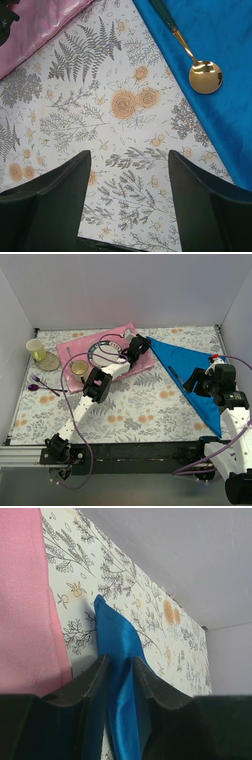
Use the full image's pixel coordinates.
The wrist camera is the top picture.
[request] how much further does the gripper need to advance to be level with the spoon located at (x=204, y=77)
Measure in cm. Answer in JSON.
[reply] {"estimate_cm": 13.8}
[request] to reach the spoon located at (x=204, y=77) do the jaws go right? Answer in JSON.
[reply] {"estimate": true}
